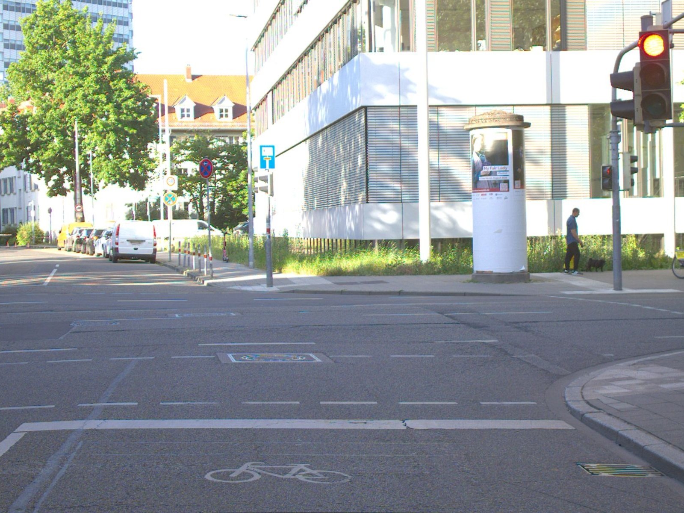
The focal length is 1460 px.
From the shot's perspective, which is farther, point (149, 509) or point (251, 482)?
point (251, 482)

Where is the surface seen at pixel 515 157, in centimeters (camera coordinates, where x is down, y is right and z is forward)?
(-243, 427, 3614)

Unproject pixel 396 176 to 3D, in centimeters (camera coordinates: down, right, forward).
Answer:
(-254, 175, 4710)

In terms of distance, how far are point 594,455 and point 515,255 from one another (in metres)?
26.0

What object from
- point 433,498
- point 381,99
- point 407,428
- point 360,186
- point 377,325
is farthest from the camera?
point 360,186

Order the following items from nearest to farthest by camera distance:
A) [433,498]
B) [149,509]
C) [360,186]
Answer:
1. [149,509]
2. [433,498]
3. [360,186]

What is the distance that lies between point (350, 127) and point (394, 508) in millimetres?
45483

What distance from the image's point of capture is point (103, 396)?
13.5 m

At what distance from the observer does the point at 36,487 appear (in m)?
8.74

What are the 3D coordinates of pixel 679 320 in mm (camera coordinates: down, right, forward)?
(970, 5121, 22350)

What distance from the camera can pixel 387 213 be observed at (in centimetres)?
4699

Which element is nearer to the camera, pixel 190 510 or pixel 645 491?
pixel 190 510

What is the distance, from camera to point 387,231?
47.0 meters

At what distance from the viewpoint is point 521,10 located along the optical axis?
4757 cm

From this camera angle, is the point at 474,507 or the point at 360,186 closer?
the point at 474,507

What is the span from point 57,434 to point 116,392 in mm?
2711

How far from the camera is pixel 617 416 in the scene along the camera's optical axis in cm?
1196

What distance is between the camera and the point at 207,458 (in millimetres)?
9808

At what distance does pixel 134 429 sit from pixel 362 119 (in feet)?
131

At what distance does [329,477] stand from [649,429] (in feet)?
10.0

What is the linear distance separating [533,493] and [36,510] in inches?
114

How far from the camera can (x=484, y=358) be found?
17.0m

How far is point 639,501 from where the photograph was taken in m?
8.57
